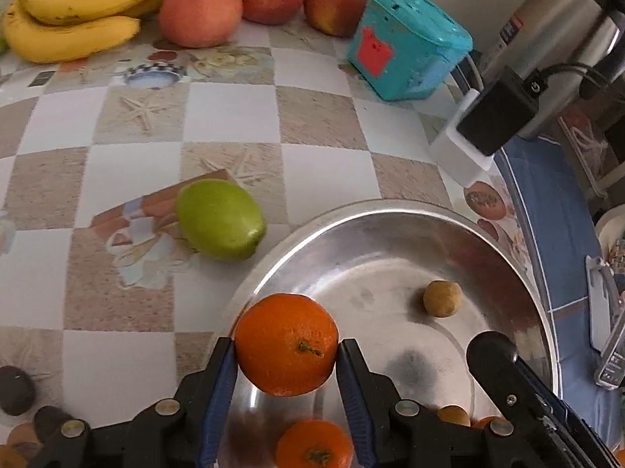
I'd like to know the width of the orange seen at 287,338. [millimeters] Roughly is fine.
36 millimetres wide.

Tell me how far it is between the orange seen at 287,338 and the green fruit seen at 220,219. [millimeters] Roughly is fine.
They're about 70 millimetres apart.

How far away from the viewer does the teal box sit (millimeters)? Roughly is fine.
That's 196 millimetres.

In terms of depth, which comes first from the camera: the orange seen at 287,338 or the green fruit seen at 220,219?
Pretty sure it's the orange.

